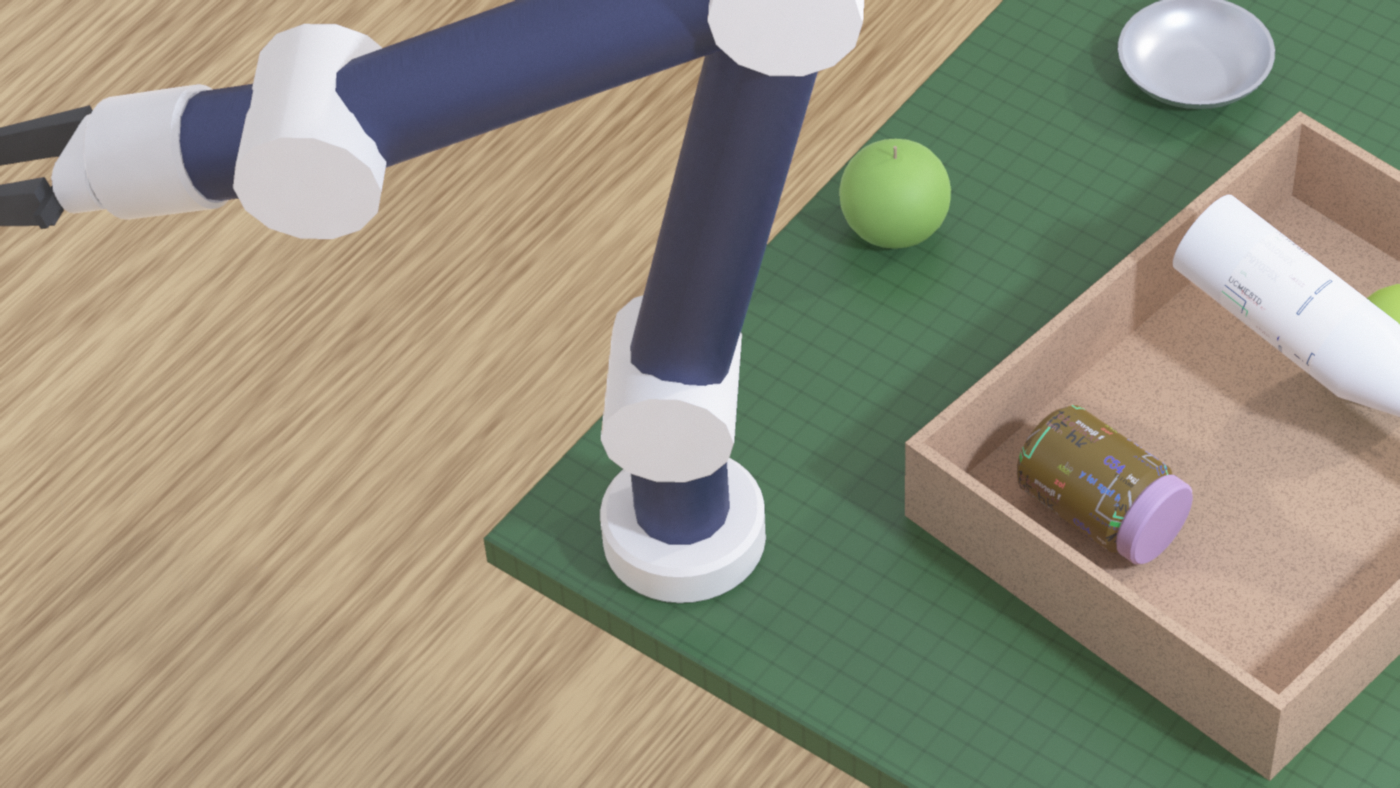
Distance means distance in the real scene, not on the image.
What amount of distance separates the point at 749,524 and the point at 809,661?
9.7 cm

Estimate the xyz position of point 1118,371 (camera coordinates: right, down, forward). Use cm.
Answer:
(28.1, -1.5, 217.1)

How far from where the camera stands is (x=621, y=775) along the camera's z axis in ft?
9.214

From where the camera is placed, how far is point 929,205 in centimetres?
221.2

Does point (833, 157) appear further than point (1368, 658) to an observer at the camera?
Yes

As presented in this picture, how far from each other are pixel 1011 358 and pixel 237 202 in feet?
4.509

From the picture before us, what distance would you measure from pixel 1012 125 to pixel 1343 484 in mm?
391

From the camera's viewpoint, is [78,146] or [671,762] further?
[671,762]

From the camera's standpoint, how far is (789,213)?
3230 millimetres

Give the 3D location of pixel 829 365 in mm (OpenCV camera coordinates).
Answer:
(88, -19, 2190)

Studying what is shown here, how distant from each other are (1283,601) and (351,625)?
1121mm

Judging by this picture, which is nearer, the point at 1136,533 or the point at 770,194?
the point at 770,194

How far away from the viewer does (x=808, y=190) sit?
324.9cm

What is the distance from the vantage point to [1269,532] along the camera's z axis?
2.078 metres

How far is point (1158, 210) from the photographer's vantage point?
7.441 feet

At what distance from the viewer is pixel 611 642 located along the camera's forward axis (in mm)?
2900

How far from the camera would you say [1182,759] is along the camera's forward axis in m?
1.973
